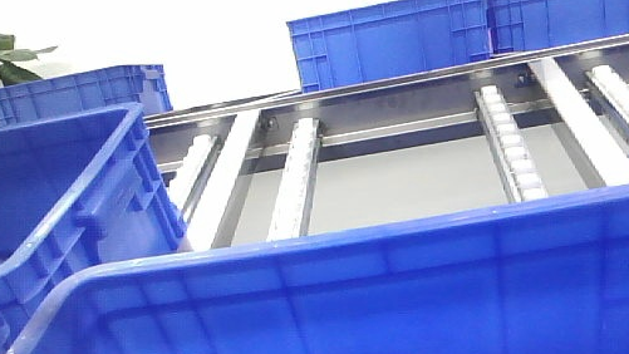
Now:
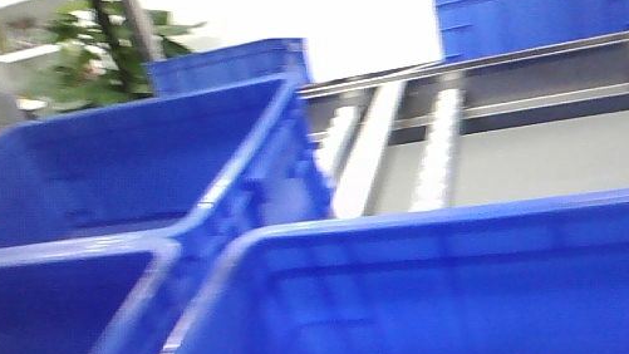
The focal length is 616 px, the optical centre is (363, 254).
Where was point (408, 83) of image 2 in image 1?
[265, 112]
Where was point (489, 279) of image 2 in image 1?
[327, 306]
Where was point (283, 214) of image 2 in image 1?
[128, 249]
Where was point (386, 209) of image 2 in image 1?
[241, 239]
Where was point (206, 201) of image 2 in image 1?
[31, 241]
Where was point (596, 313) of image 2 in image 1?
[429, 332]
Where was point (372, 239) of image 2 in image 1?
[206, 273]
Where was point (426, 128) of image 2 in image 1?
[283, 156]
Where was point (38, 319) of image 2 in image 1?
out of view
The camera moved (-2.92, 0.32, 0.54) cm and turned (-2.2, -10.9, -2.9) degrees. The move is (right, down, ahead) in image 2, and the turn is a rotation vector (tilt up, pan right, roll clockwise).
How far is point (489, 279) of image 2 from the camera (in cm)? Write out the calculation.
Same point in image 1: (327, 306)
Lens distortion: small
Without the rotation = (327, 306) rotated by (2.2, 10.9, 2.9) degrees = (443, 284)
Shift in x = 443 − 489 = -46 px
Pixels from centre = 443 − 363 = 80 px
Depth = (focal length × move right − pixels from centre × move ahead) ÷ shift = (616 × (-2.92) − 80 × 0.54) ÷ (-46) = (-1798.72 − 43.2) ÷ (-46) = -1841.92 ÷ (-46) = 40.0 cm
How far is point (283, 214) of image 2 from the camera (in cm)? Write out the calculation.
Same point in image 1: (128, 249)
Lens distortion: small
Without the rotation = (128, 249) rotated by (2.2, 10.9, 2.9) degrees = (255, 218)
Shift in x = 255 − 283 = -28 px
Pixels from centre = 255 − 363 = -108 px
Depth = (focal length × move right − pixels from centre × move ahead) ÷ shift = (616 × (-2.92) − (-108) × 0.54) ÷ (-28) = (-1798.72 − (-58.32)) ÷ (-28) = -1740.4 ÷ (-28) = 62.2 cm
